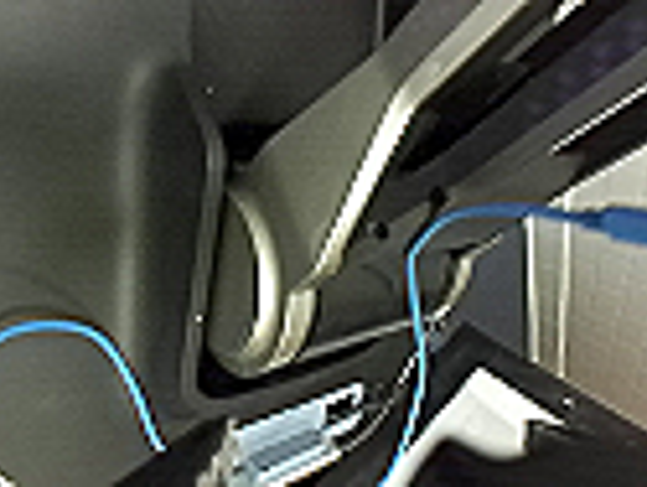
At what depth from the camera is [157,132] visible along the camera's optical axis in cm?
24.7

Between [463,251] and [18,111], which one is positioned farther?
[463,251]

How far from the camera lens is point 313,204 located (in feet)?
0.763

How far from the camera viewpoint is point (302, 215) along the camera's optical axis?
0.236 meters

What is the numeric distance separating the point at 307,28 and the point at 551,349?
1.809m

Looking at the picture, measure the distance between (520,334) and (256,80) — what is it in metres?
1.728

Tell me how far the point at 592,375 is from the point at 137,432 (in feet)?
6.049

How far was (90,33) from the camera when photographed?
22.5cm

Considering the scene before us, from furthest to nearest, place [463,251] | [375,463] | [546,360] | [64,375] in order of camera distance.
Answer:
1. [546,360]
2. [375,463]
3. [463,251]
4. [64,375]

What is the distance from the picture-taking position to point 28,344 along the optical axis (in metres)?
0.239

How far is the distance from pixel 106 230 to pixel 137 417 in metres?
0.133

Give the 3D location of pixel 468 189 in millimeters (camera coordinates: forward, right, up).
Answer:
(234, 70, 26)

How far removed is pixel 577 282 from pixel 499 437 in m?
0.769

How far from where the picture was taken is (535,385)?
928 millimetres

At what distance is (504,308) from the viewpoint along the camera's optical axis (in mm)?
1602

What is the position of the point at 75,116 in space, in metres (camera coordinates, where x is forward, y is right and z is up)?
(0.229, -0.126, 0.065)

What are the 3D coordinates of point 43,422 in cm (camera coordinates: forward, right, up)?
(25.6, -16.3, -10.4)

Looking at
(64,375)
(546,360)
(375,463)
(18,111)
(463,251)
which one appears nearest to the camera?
(18,111)

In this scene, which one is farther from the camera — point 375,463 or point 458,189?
point 375,463

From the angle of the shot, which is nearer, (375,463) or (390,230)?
(390,230)

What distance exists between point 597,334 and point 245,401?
1.563 metres

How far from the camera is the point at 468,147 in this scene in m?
0.222

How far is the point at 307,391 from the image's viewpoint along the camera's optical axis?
413mm
